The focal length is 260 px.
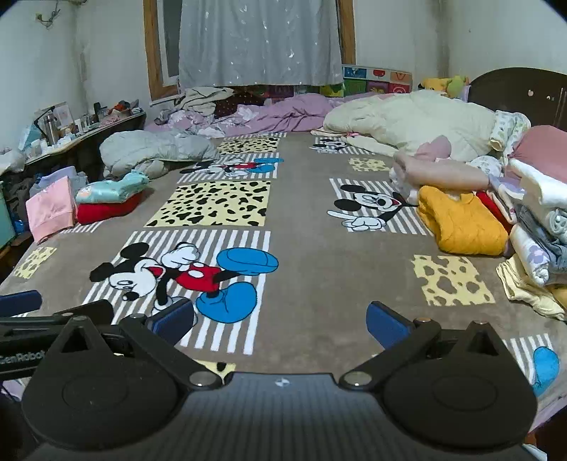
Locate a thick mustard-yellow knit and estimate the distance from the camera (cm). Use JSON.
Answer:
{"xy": [460, 223], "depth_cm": 42.5}

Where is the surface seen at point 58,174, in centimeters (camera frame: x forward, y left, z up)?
(62.9, 74.2, 21.8)

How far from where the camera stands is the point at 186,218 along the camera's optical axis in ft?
1.981

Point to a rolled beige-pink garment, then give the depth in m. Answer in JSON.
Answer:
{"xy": [439, 170], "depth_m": 0.529}

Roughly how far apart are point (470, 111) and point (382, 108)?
40.6cm

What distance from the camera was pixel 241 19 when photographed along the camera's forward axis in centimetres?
127.4

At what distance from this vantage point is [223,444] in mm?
36

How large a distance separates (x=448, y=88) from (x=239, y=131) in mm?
1305

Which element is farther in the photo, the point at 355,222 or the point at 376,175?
the point at 376,175

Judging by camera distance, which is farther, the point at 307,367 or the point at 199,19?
the point at 199,19

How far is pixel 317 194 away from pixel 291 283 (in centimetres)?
33.0

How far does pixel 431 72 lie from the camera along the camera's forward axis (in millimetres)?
1416

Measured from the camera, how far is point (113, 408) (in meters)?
0.039

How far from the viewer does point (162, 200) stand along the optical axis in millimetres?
724

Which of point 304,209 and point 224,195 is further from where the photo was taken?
point 224,195

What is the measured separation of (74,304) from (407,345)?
52.6 cm

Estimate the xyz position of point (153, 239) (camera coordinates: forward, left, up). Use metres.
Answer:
(0.535, 0.279, -0.001)

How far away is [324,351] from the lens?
30.9cm

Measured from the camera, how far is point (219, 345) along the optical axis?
0.324 meters
